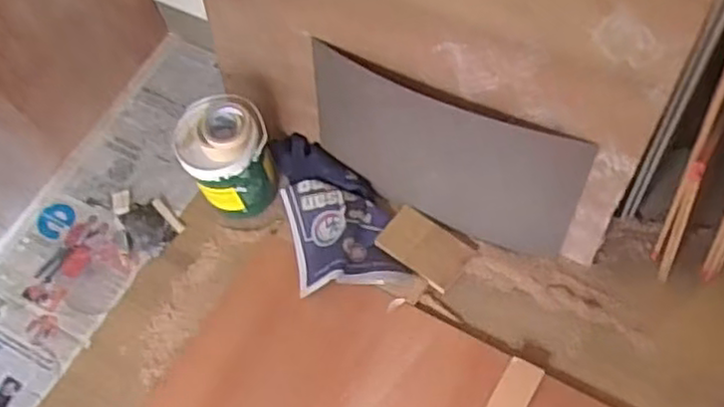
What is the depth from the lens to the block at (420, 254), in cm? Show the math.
Opposite edges: (391, 219), (462, 272)
Real size across the view ≈ 19.0 cm
Size in pixels = √((462 − 391)² + (272 − 219)²) = 89 px
Focal length ≈ 690 px
Depth = focal length × real size / size in pixels = 690 × 19.0 / 89 = 147.3 cm
